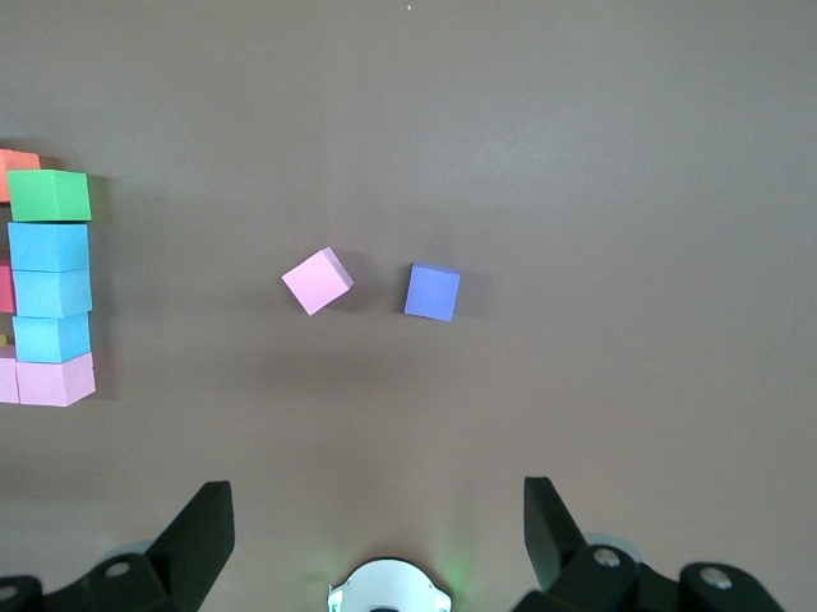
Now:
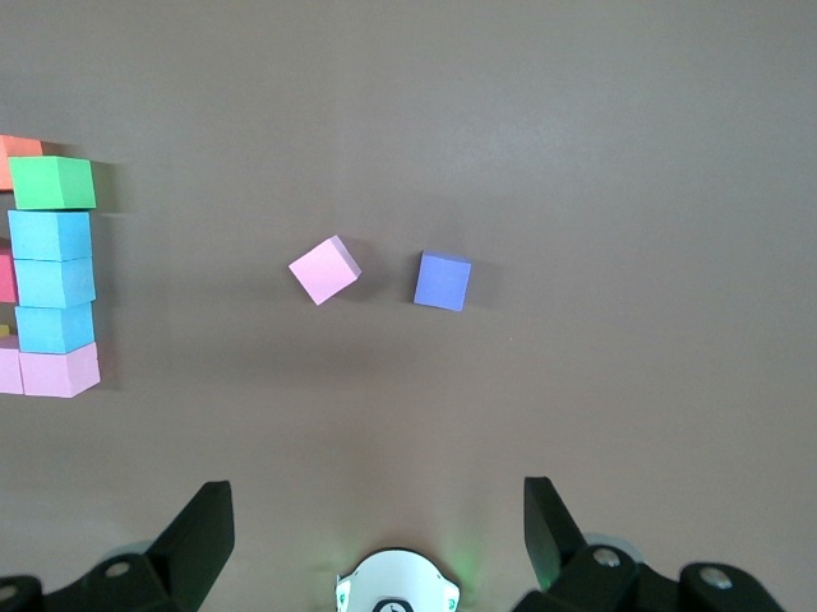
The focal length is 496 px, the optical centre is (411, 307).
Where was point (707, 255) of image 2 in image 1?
[693, 266]
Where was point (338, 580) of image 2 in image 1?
[331, 590]
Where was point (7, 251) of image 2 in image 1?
[6, 262]
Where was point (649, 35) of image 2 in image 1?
[632, 53]
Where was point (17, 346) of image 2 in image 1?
[13, 355]
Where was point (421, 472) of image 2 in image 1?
[413, 481]
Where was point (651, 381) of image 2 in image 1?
[640, 391]
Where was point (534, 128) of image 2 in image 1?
[521, 142]
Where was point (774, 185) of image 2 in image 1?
[756, 198]
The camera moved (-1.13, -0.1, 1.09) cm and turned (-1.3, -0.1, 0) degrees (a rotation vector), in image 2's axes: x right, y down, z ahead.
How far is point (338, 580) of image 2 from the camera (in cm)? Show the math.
Match in image 1: (331, 590)
Lens distortion: small
Without the rotation = (331, 590) rotated by (1.3, 0.1, 0) degrees = (333, 575)
Parallax in x = 333 - 338 = -5 px, too small to triangulate
Estimated depth: about 76.4 cm
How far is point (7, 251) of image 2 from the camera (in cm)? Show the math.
Match in image 1: (6, 262)
Lens distortion: small
Without the rotation = (6, 262) rotated by (1.3, 0.1, 0) degrees = (7, 251)
Parallax in x = 7 - 7 = 0 px, too small to triangulate
Estimated depth: about 63.3 cm
